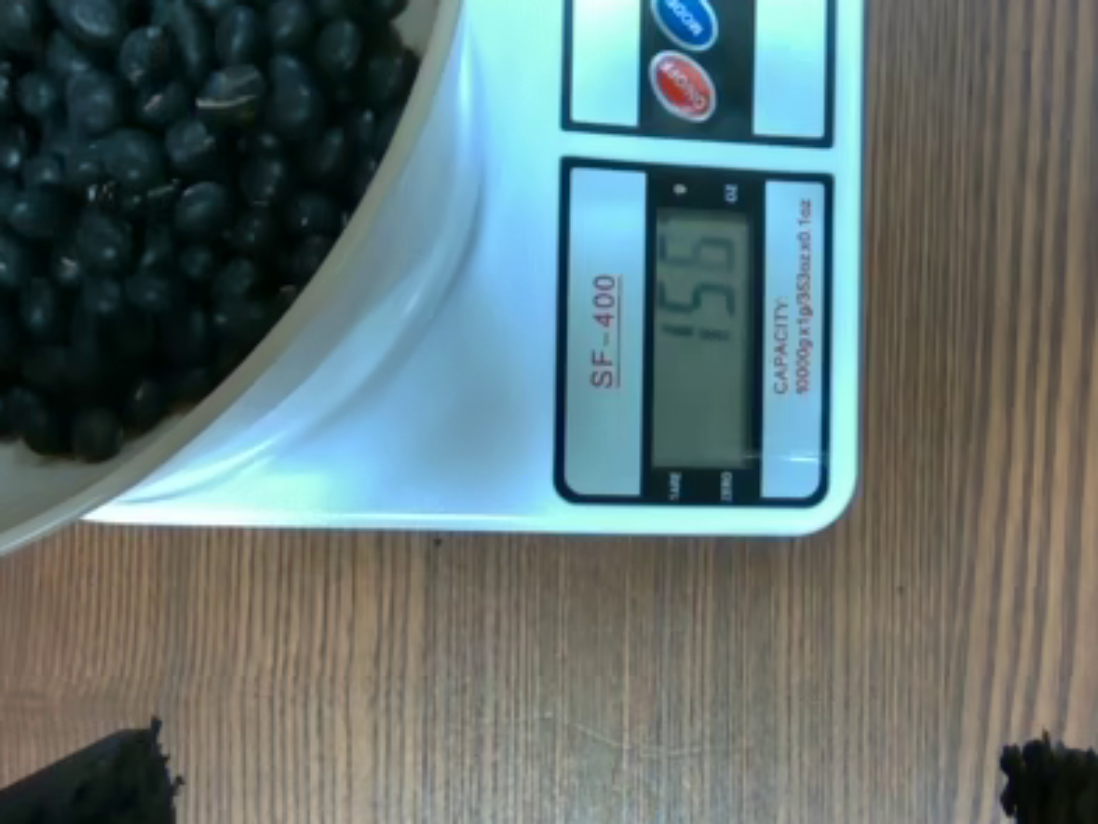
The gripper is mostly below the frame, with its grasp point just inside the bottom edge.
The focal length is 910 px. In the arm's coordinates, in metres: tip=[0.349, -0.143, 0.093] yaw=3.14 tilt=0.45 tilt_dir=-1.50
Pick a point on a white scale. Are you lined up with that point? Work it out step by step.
White scale: at (616, 395)
Where the gripper would land: (627, 618)
Offset right in the picture ≈ -0.002 m
Offset up in the picture ≈ 0.048 m
Picture right, in the arm's axes = (cos(yaw), sin(yaw)) = (cos(3.14), sin(3.14)) = (-1.000, 0.002)
Picture up, in the arm's axes = (-sin(yaw), cos(yaw)) = (-0.002, -1.000)
Move = offset right * picture right + offset up * picture up = -0.002 * (-1.000, 0.002) + 0.048 * (-0.002, -1.000) = (0.002, -0.048) m
Target = tip + move = (0.349, -0.143) + (0.002, -0.048) = (0.351, -0.191) m
Distance to move = sqrt(0.002^2 + (-0.048)^2) = 0.048 m
Lined up (within 0.02 m)? 0.048 >= 0.02, so no
